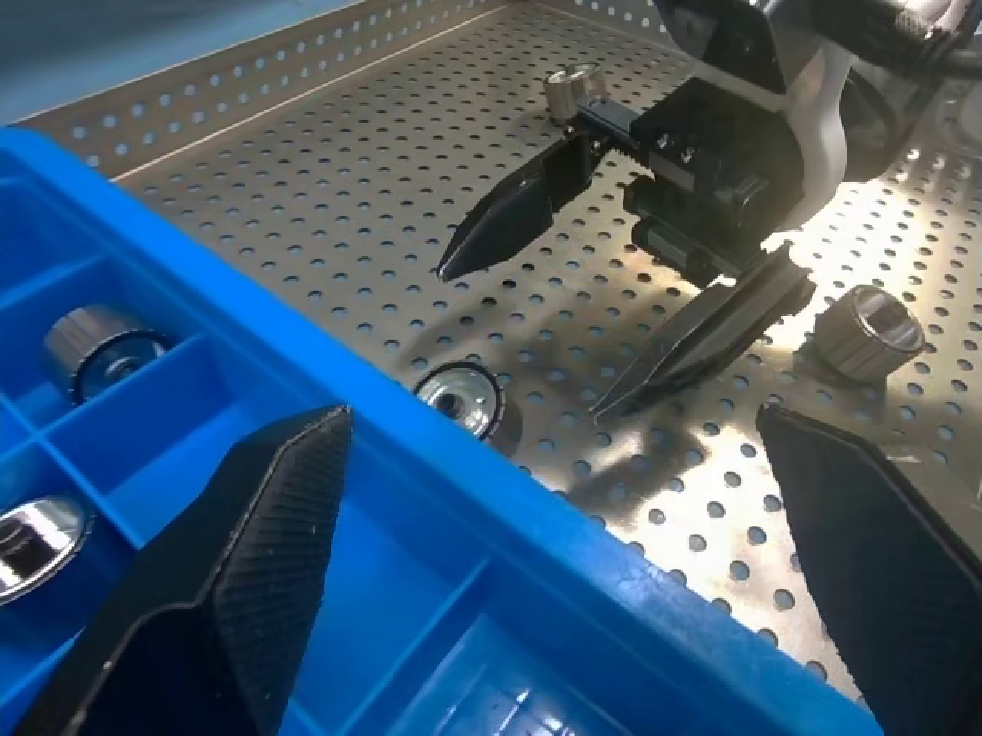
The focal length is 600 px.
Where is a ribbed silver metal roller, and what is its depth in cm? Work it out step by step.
Location: (867, 333)
Endpoints: (830, 365), (904, 305)
Span in pixels = √((904 − 830)² + (365 − 305)²) = 95 px
Physical span ≈ 3.9 cm
Distance = focal length × physical span / span in pixels = 600 × 3.9 / 95 = 24.6 cm
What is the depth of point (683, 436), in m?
0.221
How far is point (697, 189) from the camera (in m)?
0.191
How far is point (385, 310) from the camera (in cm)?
26.1
